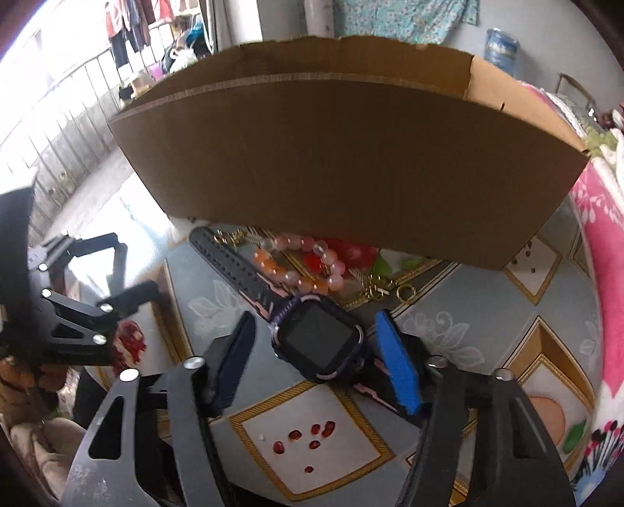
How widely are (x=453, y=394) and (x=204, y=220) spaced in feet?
0.655

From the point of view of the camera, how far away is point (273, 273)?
0.151m

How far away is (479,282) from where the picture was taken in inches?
5.25

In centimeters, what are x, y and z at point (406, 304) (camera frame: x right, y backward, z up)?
(5.2, -13.4, -2.8)

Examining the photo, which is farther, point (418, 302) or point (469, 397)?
point (418, 302)

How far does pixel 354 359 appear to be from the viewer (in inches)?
4.43

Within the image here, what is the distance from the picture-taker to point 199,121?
0.089m

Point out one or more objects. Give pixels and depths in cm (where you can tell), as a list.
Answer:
- cardboard box [343,156]
- bead bracelet [300,269]
- dark purple smartwatch [318,343]: 11.5 cm

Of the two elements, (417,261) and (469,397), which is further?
(417,261)

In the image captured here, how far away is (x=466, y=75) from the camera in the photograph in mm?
161

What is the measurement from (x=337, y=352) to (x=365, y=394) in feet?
0.095

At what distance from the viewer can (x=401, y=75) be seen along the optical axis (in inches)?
7.68

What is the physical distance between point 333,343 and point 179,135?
13.4 centimetres

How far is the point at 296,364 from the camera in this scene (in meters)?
0.112

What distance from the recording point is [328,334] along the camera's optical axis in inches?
4.62

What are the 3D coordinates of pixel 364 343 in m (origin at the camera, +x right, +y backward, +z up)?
(0.023, -0.115, -0.044)

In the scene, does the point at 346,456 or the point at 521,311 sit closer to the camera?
the point at 346,456

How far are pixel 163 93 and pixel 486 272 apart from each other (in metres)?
0.318
